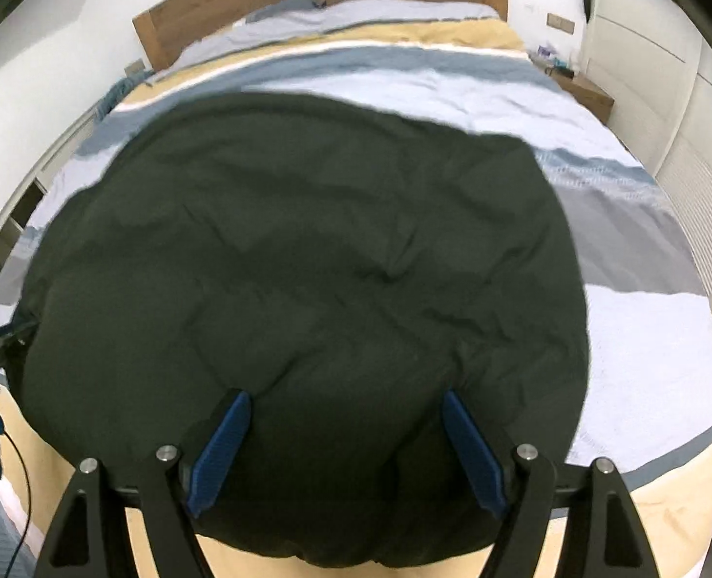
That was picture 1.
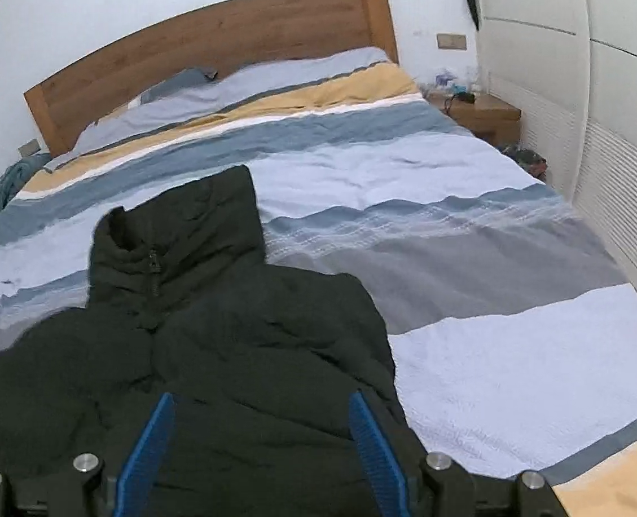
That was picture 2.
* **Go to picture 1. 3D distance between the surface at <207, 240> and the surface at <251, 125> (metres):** 0.085
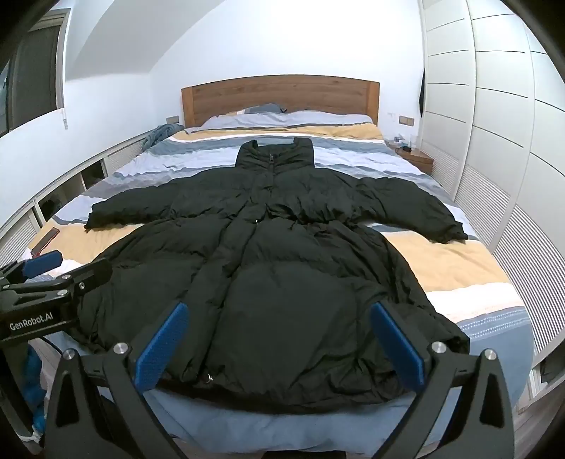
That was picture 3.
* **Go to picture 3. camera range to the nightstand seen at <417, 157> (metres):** 1.412
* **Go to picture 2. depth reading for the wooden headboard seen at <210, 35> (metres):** 1.244
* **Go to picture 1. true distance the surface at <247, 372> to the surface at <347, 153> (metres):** 0.137
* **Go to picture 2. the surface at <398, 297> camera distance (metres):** 0.385
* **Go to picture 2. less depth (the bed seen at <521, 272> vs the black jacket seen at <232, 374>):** black jacket
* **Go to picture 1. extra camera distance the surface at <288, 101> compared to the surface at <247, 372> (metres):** 0.062
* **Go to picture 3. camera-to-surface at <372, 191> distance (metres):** 0.502
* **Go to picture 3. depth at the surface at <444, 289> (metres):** 0.308
